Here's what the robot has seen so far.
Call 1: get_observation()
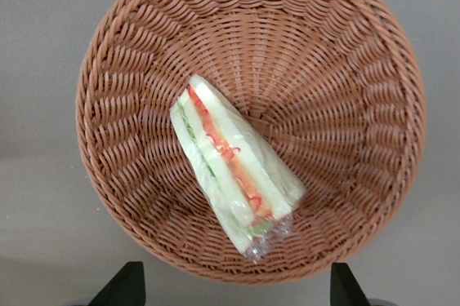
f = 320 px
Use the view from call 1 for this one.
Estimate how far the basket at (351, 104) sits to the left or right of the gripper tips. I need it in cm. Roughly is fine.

right by 10

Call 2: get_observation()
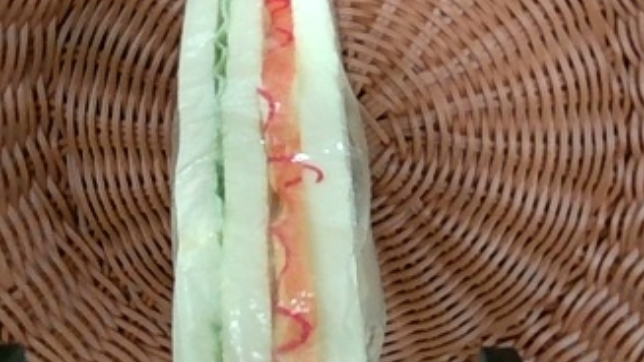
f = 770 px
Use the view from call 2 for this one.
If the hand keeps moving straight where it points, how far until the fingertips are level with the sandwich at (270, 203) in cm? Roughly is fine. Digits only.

5

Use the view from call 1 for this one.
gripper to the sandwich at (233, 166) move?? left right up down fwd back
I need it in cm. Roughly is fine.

left by 1, up by 4 and forward by 8

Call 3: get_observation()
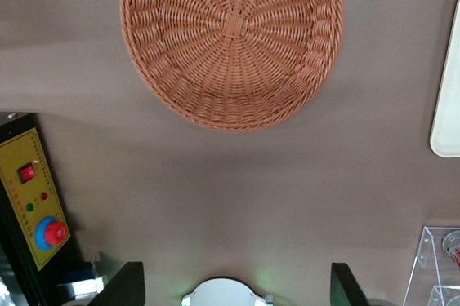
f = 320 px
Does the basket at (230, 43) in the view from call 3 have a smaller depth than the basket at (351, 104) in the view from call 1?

No

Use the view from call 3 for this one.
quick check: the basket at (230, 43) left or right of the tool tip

left

